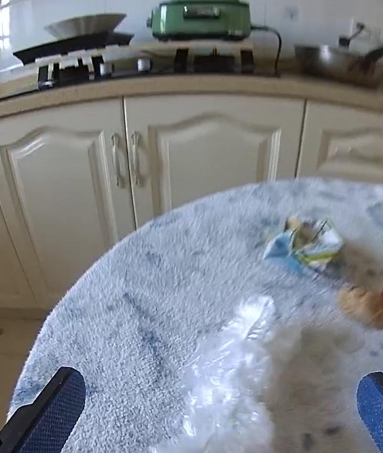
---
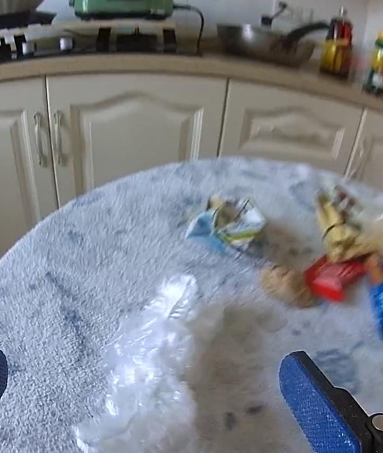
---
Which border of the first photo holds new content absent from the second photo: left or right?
Left
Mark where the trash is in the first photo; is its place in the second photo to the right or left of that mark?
Left
